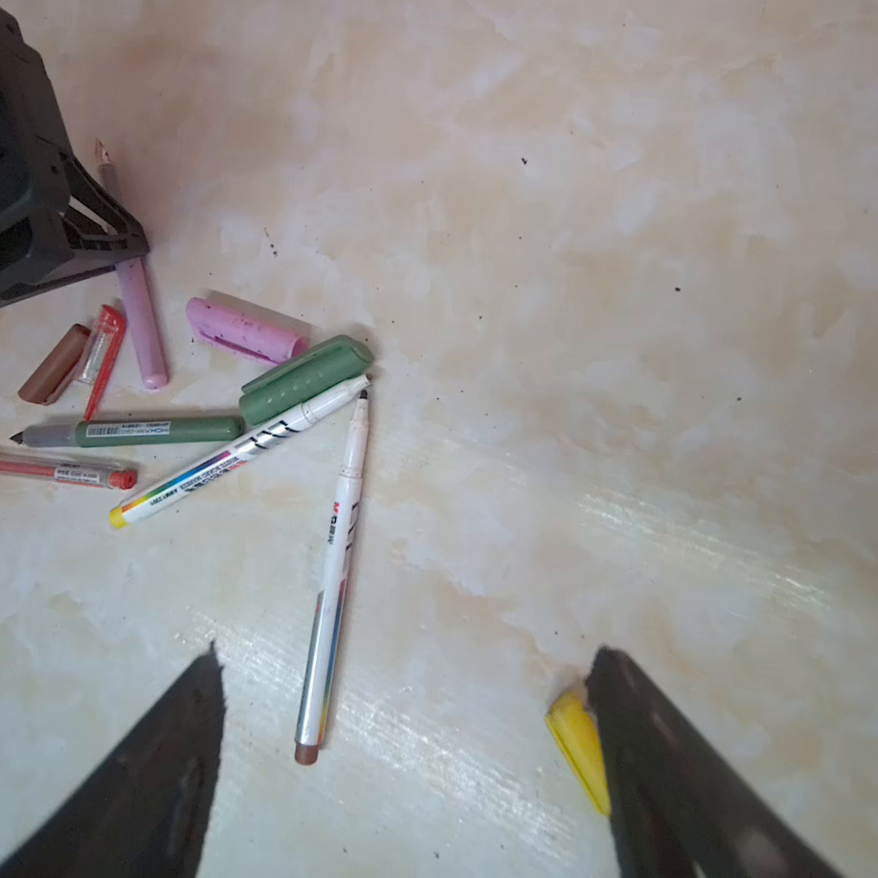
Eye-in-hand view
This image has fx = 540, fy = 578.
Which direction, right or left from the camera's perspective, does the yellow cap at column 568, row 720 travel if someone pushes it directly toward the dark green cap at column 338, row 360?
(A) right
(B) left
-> B
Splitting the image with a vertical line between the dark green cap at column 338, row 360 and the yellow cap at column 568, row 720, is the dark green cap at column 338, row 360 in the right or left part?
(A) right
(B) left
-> B
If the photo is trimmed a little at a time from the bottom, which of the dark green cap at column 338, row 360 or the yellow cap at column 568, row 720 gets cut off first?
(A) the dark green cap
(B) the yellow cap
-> B
